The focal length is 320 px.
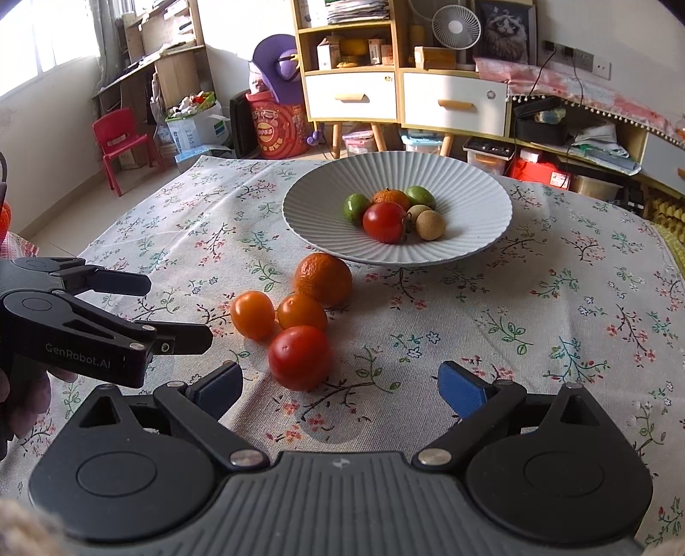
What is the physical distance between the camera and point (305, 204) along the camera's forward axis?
291 millimetres

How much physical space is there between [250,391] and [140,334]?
7.9cm

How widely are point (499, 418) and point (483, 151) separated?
1118 millimetres

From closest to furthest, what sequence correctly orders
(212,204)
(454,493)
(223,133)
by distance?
(454,493), (212,204), (223,133)

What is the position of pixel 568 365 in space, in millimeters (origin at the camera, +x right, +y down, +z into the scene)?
(147, 48, 162)

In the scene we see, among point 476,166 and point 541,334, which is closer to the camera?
point 541,334

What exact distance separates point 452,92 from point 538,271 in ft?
3.01

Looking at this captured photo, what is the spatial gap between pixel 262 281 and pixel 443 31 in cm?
114.4

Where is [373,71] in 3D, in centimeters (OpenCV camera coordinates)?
(11.7, -76.5, 91.6)

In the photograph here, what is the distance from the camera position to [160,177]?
153.0cm

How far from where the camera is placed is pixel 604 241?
0.823 feet

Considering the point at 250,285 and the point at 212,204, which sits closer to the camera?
the point at 250,285

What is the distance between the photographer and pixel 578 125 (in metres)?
0.75

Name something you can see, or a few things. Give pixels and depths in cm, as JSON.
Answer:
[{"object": "red chair", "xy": [121, 141], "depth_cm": 152.1}, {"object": "white ribbed plate", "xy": [475, 178], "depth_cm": 29.1}, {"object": "red tomato", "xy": [384, 222], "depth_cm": 25.5}, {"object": "larger mandarin", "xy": [322, 280], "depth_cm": 21.4}]

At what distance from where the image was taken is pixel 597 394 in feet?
0.46

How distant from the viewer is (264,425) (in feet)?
0.56

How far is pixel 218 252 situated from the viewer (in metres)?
0.30

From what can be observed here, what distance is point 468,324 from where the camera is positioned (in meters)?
0.20
